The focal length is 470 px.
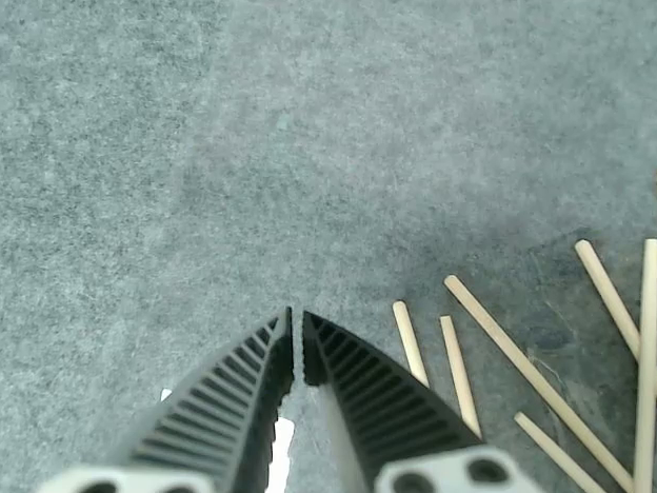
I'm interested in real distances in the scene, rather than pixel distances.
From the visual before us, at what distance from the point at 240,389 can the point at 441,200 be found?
143mm

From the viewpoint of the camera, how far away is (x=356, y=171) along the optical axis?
0.711 feet

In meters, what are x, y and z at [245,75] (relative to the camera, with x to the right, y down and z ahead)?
(-0.039, -0.081, 0.227)

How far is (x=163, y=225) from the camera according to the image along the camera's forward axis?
0.22m

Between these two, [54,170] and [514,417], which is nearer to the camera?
[514,417]

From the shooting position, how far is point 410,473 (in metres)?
0.07

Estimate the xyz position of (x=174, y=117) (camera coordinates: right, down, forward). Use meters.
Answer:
(-0.073, -0.061, 0.227)

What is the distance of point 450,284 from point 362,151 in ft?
0.23

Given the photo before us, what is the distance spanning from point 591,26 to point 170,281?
0.737ft

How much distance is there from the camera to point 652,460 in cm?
19.0

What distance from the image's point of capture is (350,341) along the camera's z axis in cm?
11.3

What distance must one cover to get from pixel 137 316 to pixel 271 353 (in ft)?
0.43

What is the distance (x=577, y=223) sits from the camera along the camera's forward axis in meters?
0.21

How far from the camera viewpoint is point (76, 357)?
216 mm

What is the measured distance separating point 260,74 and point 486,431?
7.42 inches

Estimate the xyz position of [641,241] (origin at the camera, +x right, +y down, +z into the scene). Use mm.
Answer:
(134, -2, 204)

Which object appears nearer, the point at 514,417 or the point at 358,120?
the point at 514,417

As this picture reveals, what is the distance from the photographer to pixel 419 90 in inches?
8.63

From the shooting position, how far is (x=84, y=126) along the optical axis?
22.9cm

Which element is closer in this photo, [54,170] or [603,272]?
[603,272]

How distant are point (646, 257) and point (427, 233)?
0.09 metres
